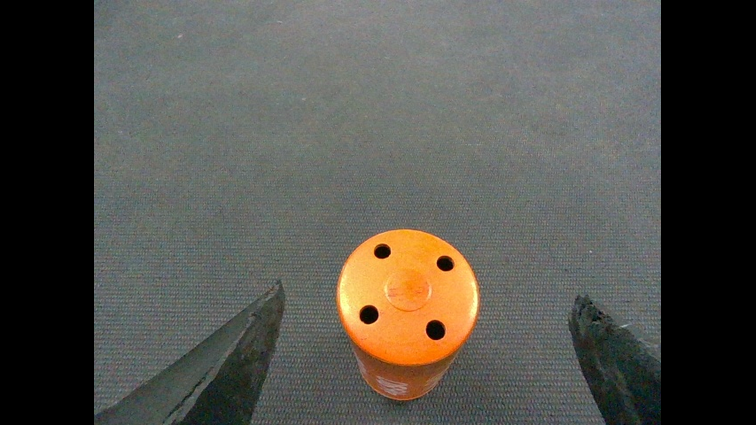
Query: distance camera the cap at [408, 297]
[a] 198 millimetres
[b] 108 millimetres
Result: [b]
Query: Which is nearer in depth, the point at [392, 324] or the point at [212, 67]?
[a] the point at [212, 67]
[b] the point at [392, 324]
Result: [b]
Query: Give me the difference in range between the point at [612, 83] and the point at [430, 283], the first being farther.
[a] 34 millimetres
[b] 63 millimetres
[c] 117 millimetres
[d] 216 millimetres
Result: [d]
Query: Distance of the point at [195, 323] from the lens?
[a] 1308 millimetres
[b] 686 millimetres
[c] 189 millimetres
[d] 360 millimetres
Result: [c]
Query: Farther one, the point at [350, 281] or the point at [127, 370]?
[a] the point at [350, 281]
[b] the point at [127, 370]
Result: [b]
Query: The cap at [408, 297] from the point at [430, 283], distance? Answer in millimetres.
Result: 9 millimetres.
